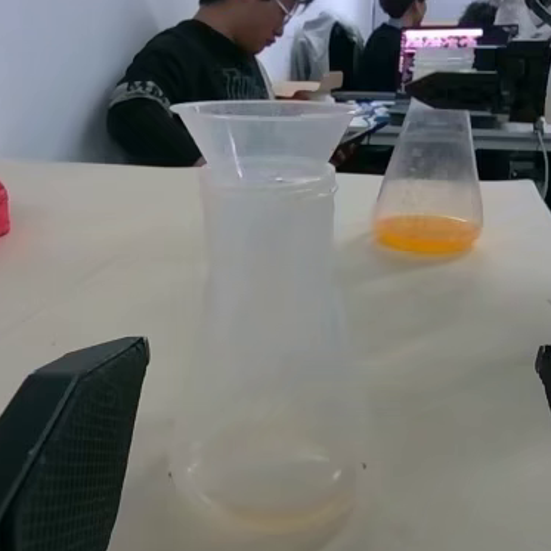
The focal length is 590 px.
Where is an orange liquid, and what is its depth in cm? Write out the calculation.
Position in the image: (429, 234)
Edge pixels: (375, 234), (479, 234)
Size in pixels = 479 - 375 = 104 px
Actual size ≈ 9.0 cm
Distance = focal length * actual size / size in pixels = 590 * 9.0 / 104 = 51.1 cm
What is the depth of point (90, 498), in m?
0.074
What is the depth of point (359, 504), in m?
0.245
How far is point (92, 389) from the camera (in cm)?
7.6
